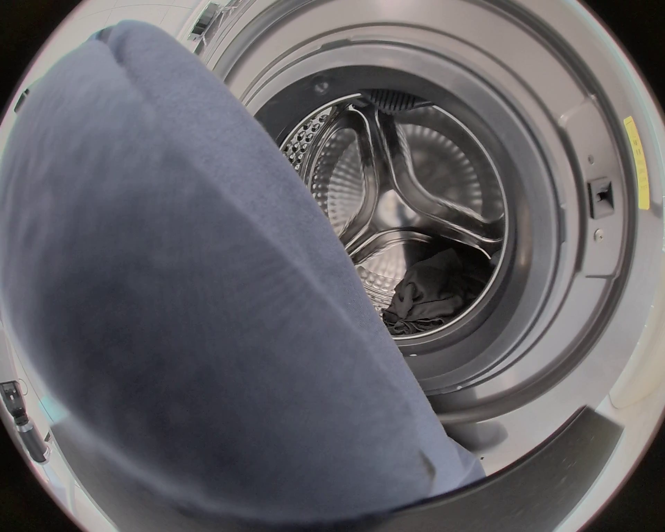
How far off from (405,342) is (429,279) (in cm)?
10.3

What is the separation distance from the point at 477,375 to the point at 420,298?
0.493 ft

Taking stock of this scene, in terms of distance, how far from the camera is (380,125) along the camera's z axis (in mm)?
310

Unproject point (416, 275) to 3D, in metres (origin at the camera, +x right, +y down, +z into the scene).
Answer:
(0.132, 0.016, 0.271)

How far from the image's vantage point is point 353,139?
35.2cm

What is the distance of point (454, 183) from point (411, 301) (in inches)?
9.83

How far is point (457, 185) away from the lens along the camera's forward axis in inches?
11.58

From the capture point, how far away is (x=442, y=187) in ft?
1.002

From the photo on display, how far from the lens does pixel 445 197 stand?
0.309 metres

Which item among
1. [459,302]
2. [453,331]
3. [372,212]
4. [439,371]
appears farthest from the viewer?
[372,212]

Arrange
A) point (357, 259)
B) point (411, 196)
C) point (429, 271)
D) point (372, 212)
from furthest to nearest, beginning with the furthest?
point (357, 259)
point (372, 212)
point (411, 196)
point (429, 271)

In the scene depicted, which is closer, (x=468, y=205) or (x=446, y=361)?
(x=446, y=361)

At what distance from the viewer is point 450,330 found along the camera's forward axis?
0.590ft

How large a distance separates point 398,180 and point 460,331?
291 mm

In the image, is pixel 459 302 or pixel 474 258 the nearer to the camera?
pixel 459 302

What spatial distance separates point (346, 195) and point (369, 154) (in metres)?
0.107

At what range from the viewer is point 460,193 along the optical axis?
0.296m

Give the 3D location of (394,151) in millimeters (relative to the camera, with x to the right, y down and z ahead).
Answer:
(123, -229, 313)

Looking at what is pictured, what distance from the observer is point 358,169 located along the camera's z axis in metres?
0.370

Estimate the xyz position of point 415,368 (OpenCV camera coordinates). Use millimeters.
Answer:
(95, 120, 180)

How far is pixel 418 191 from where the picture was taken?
0.321 metres

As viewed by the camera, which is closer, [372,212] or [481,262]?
[481,262]

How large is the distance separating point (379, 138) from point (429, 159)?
0.112 m
